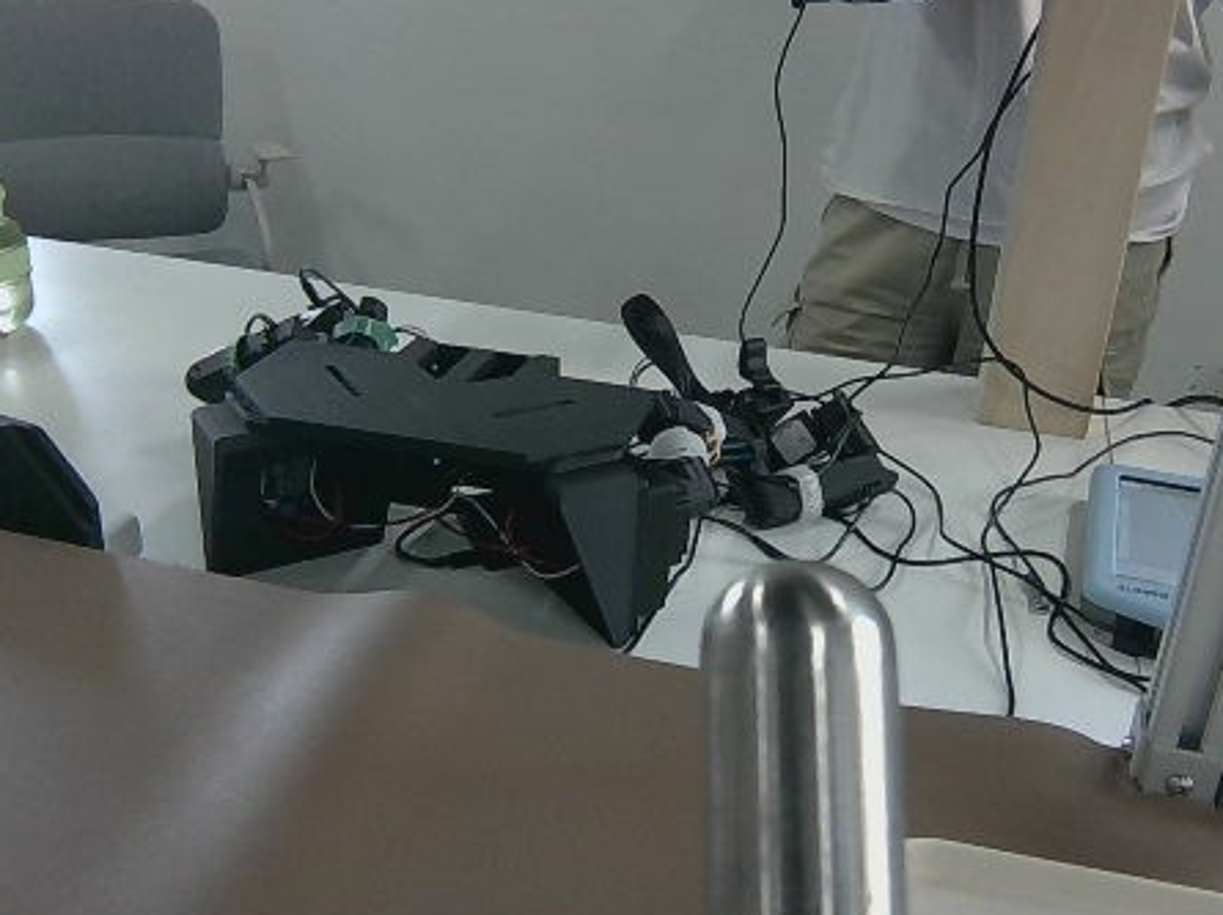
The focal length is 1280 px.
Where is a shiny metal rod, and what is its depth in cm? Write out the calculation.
Position in the image: (795, 641)
Edges: (709, 829), (899, 823)
Apparent size = √((899 - 709)² + (829 - 823)²) = 190 px
True size ≈ 1.9 cm
Distance from the camera = focal length × true size / apparent size = 1280 × 1.9 / 190 = 12.8 cm
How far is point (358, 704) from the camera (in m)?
0.52
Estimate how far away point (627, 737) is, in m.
0.52
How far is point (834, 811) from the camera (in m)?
0.13
